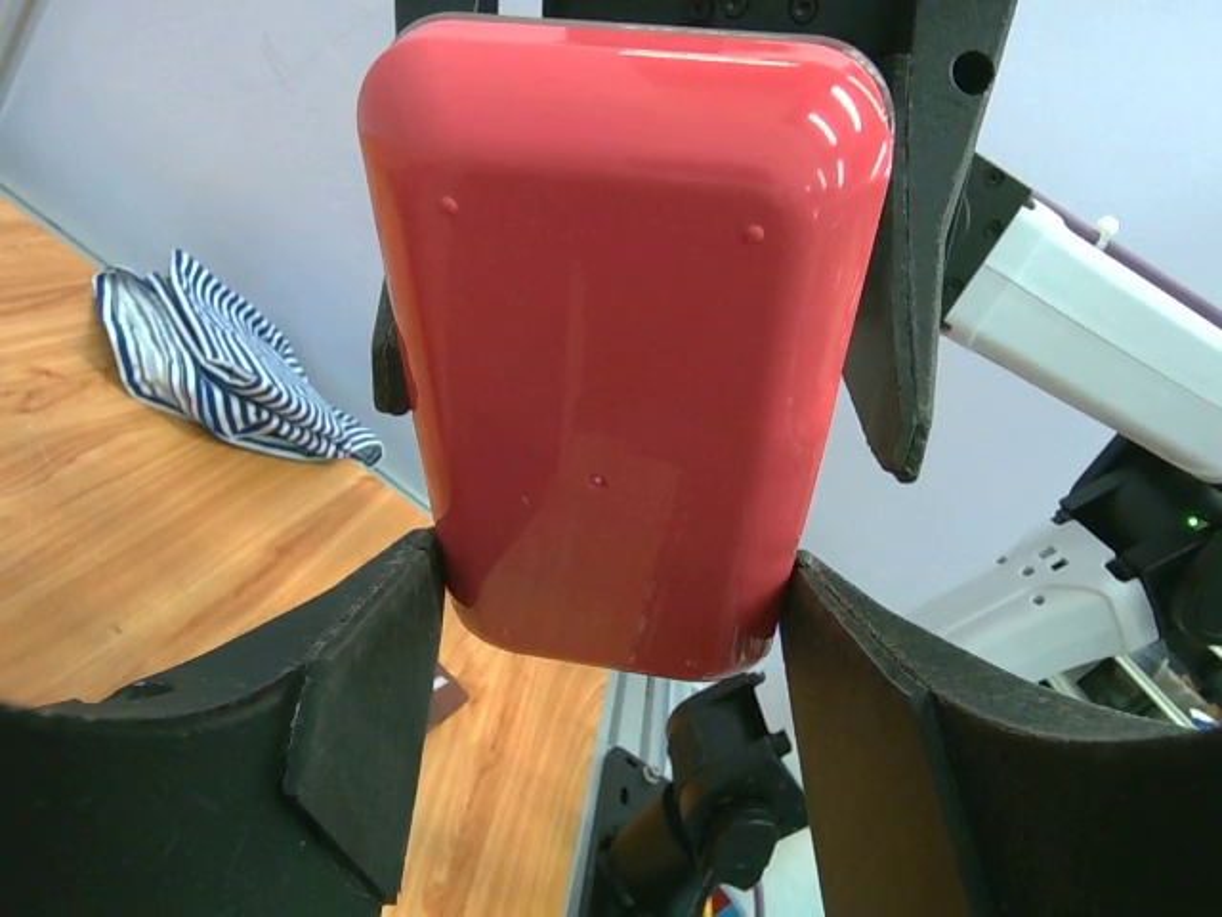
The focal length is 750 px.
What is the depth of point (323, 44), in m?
0.607
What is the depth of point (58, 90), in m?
0.637
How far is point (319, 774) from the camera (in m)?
0.078
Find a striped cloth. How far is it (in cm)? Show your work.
Position in the image: (201, 354)
Edges: (97, 274), (328, 459)
Size in pixels = √((328 - 97)² + (459 - 274)²) = 296 px
True size ≈ 22.7 cm
Depth = focal length · true size / size in pixels = 750 · 22.7 / 296 = 57.5 cm
